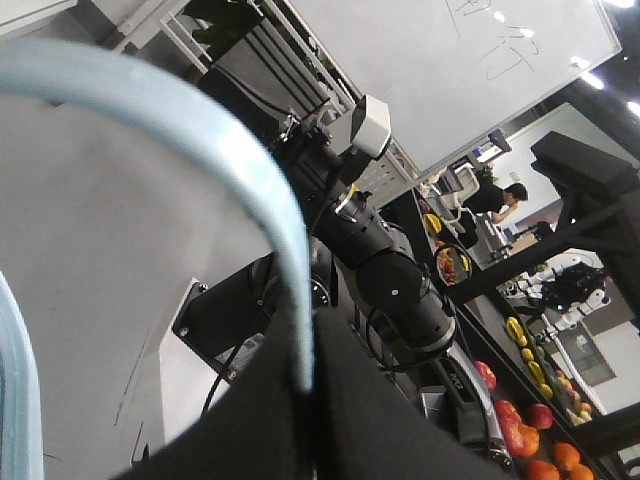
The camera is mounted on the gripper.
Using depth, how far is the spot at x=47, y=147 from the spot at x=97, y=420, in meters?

0.88

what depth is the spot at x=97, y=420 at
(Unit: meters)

1.24

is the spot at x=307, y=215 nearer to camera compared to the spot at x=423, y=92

yep

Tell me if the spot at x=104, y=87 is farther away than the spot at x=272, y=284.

nope

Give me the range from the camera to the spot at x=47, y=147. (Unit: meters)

1.61

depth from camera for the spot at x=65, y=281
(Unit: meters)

1.39

